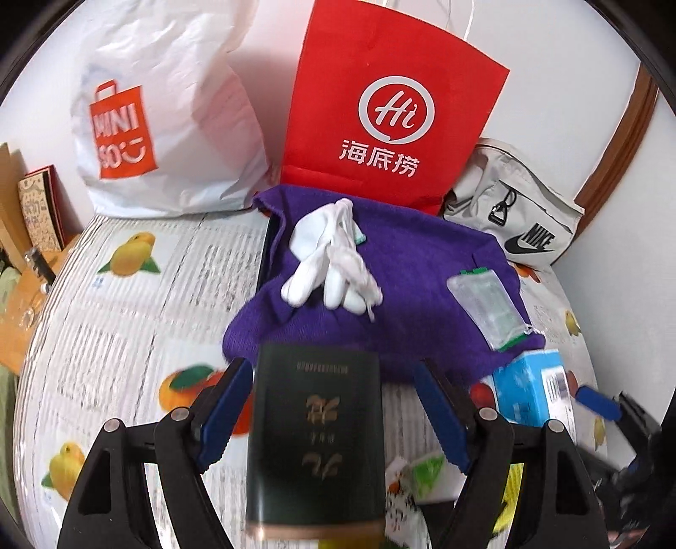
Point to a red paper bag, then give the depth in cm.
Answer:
[389,105], 22.1 cm

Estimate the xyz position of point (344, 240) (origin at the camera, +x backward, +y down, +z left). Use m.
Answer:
(-0.235, -0.048, -0.009)

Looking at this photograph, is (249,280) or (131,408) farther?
(249,280)

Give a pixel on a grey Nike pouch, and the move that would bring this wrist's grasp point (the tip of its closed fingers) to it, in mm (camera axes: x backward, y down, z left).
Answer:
(515, 220), offset (-198, -151, -288)

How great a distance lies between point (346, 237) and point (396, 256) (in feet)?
0.31

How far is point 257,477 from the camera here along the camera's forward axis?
10.6 cm

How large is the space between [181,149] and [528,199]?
1.515ft

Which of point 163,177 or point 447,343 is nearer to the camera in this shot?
point 163,177

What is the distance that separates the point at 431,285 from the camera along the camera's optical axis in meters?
0.30

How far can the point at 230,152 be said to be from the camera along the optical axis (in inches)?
8.66

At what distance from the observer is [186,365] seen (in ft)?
0.60

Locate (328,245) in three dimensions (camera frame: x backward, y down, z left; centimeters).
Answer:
(-22.0, -4.1, 0.5)

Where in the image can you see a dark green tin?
[317,439]

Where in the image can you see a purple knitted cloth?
(380, 278)

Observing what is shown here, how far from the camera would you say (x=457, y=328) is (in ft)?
0.88

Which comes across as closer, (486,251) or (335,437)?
(335,437)

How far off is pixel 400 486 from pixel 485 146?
0.43 metres

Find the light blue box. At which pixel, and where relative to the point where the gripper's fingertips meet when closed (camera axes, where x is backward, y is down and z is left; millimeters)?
(532,380), offset (-58, 50, -194)

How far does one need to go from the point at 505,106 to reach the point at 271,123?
401 mm

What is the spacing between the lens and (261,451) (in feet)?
0.38

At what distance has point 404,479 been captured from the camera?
16.4 centimetres

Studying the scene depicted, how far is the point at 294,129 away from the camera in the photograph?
25.0 centimetres

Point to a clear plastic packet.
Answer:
(485,308)
